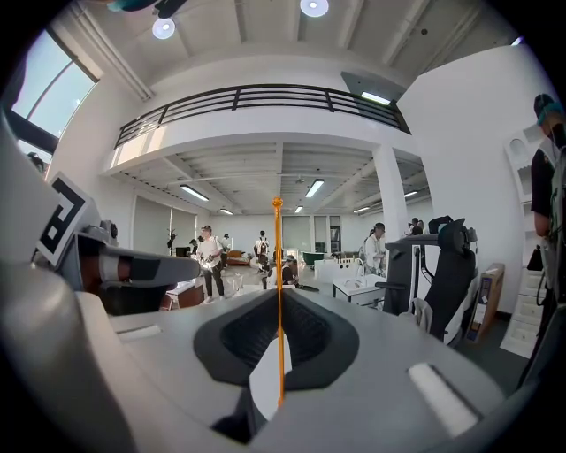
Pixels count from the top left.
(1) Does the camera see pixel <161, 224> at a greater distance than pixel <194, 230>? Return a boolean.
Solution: False
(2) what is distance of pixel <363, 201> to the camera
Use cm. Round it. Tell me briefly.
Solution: Roughly 466 centimeters from the viewpoint.
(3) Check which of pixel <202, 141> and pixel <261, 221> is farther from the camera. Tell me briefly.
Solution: Pixel <261, 221>, it's more distant.
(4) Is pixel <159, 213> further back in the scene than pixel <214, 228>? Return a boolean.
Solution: False
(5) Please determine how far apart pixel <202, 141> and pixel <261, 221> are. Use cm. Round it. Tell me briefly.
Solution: It comes to 386 centimeters.
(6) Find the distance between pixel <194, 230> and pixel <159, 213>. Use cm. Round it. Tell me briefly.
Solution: 148 centimeters
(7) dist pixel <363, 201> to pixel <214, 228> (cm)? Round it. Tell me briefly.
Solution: Estimated: 596 centimeters.
